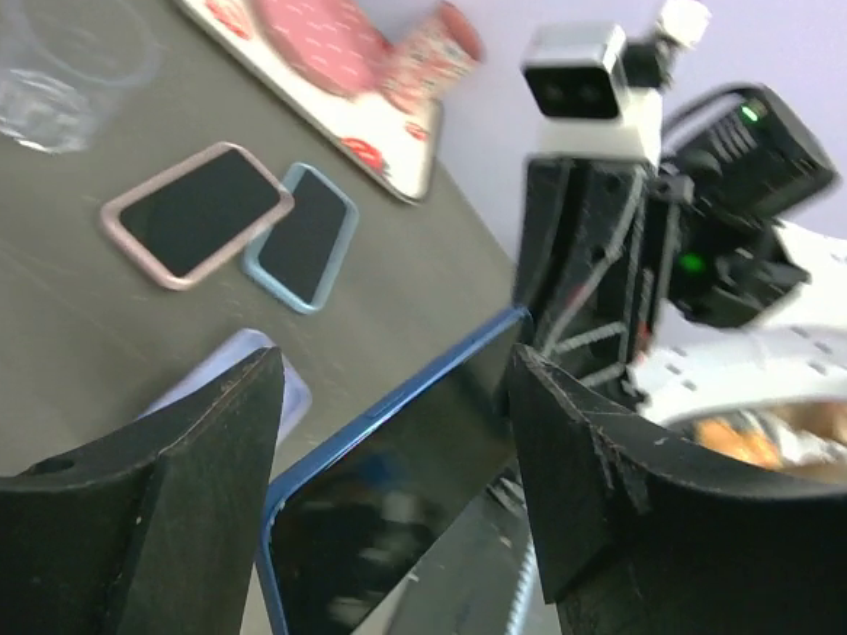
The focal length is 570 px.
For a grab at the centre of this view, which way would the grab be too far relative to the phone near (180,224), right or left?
right
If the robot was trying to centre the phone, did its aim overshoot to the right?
yes
